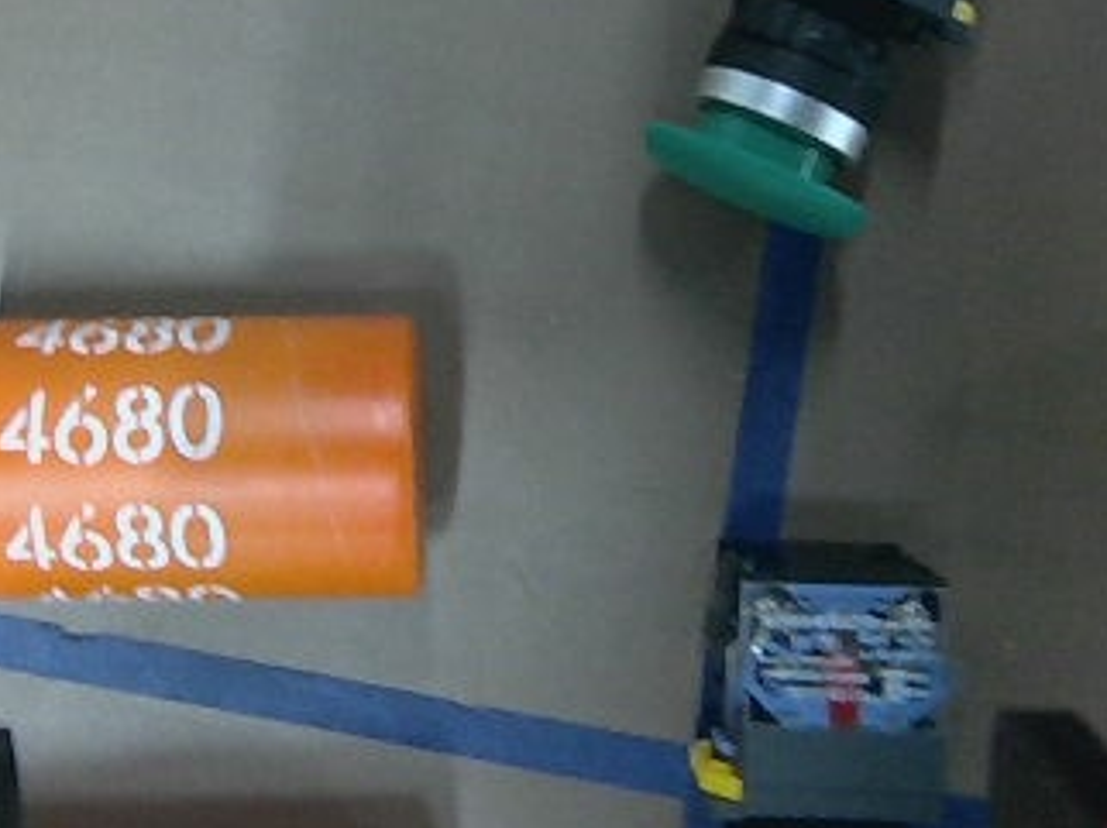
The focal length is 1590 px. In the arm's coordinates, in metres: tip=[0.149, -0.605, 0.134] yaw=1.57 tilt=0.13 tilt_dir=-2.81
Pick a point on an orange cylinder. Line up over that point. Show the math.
Orange cylinder: pixel (207, 455)
Where the gripper would land: (473, 509)
Error right in the picture ≈ -0.041 m
Error up in the picture ≈ 0.018 m
Picture right, in the arm's axes = (cos(yaw), sin(yaw)) = (cos(1.57), sin(1.57)) = (0.001, 1.000)
Picture up, in the arm's axes = (-sin(yaw), cos(yaw)) = (-1.000, 0.001)
Move = error right · picture right + error up · picture up = -0.041 · (0.001, 1.000) + 0.018 · (-1.000, 0.001) = (-0.018, -0.041) m
Goal = tip + move = (0.149, -0.605) + (-0.018, -0.041) = (0.131, -0.646) m
Distance to move = √((-0.018)² + (-0.041)²) = 0.045 m
Lined up already (within 0.02 m)? 0.045 ≥ 0.02, so no
